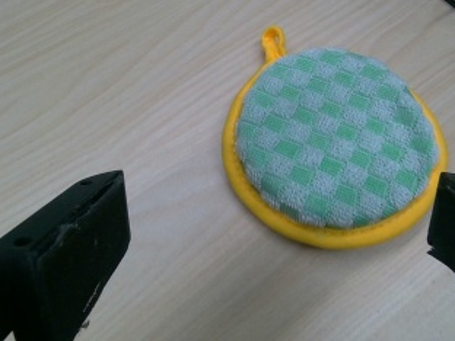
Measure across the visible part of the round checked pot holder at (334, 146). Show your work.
Real span ≈ 11.2 cm
Opposite edges: (303, 242), (365, 57)
Span in the image = √((365 − 303)² + (242 − 57)²) = 195 px
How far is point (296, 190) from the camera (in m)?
0.157
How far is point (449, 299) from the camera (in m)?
0.163
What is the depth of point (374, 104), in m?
0.174
